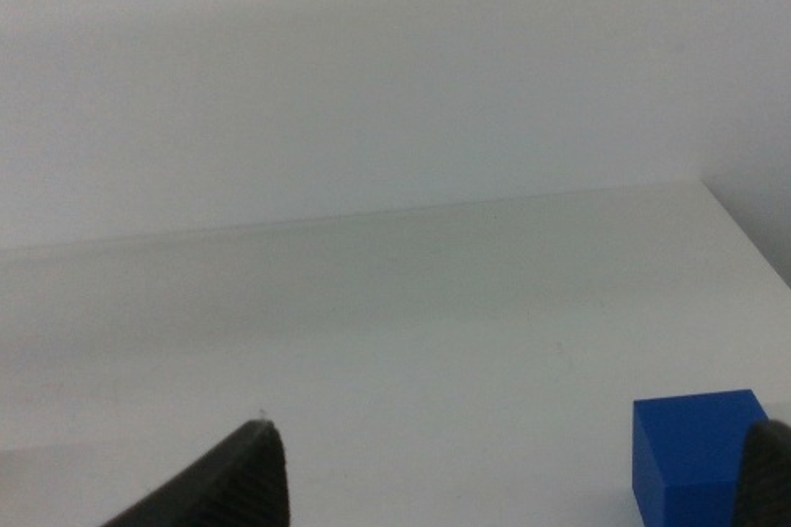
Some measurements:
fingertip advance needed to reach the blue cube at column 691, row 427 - 6.0 inches
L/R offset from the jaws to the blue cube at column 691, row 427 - 3.1 inches to the right
